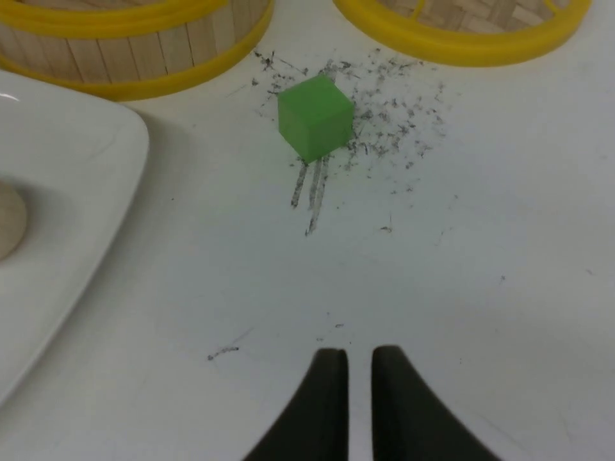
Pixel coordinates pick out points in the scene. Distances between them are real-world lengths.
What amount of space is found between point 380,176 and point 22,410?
0.23m

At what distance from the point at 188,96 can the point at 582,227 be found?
26.8 centimetres

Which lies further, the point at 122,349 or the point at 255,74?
the point at 255,74

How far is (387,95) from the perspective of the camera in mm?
405

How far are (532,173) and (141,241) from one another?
24.5cm

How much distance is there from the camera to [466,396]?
0.953 ft

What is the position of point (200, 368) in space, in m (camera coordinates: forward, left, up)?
(0.297, 0.054, -0.070)

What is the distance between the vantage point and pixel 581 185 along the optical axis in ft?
1.19

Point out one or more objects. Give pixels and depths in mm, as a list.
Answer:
- green block (315, 116): 347 mm
- woven steamer lid (462, 45): 410 mm
- white plate (40, 129): 374 mm

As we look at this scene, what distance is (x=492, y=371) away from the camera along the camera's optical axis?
0.30 meters

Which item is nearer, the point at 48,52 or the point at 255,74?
the point at 48,52

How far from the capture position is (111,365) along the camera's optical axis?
0.30m

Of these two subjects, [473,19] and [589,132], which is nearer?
[589,132]

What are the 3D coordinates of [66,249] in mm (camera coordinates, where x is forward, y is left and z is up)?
(329, 133, -11)

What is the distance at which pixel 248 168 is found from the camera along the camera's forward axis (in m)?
0.37

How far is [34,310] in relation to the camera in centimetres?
30.9

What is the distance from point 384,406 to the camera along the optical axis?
0.10 m

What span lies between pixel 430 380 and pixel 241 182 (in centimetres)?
16.3
